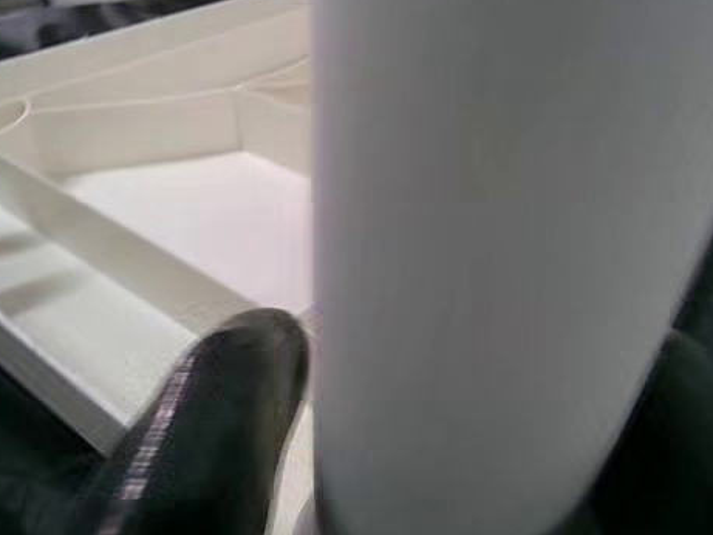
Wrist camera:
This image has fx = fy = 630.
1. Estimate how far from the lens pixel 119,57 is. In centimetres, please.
Maybe 34.2 cm.
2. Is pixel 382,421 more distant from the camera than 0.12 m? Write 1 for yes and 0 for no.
0
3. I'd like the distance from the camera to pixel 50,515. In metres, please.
About 0.161 m from the camera.
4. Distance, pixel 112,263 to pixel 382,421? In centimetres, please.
I get 19.7 cm.
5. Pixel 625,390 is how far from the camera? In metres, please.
Maybe 0.060 m.
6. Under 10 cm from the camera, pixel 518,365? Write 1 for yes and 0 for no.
1
